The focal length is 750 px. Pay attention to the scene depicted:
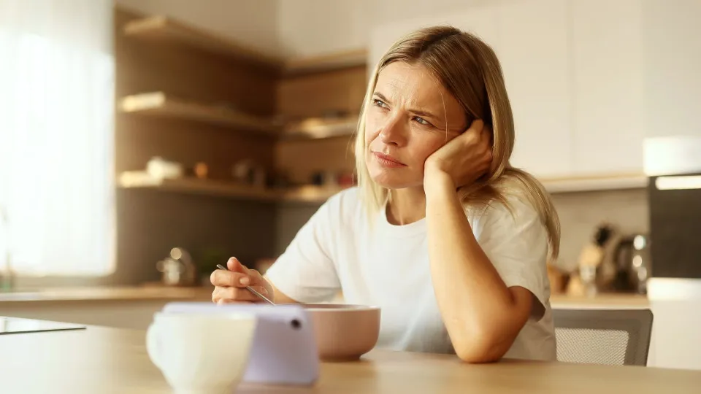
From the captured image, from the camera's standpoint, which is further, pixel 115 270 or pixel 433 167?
pixel 115 270

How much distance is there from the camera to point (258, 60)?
4.32 metres

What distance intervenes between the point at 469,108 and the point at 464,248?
1.18 feet

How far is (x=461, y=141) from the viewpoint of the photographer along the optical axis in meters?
1.33

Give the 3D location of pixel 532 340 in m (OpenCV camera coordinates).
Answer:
(0.32, 0.25, 1.30)

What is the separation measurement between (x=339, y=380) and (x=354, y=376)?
0.03m

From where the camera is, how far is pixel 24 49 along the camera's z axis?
3.22 metres

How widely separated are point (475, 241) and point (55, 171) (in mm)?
2641

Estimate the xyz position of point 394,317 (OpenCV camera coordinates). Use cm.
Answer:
(8, 22, 139)

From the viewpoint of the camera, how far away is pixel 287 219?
4.70 metres

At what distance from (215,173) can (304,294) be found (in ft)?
9.09

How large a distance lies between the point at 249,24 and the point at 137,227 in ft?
4.90

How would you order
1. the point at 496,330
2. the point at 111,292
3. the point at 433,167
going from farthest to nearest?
the point at 111,292
the point at 433,167
the point at 496,330

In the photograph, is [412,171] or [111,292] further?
[111,292]

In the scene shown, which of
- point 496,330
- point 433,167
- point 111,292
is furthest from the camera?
point 111,292

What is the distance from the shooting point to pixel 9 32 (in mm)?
3168

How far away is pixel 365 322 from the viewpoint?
0.96m

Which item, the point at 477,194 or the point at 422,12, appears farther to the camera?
the point at 422,12

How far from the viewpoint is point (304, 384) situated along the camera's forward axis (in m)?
0.73

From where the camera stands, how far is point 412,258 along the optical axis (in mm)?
1428

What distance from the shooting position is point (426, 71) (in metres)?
1.34

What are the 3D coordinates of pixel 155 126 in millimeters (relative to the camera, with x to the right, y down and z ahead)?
(-1014, -366, 3904)

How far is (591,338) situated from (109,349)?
84 cm
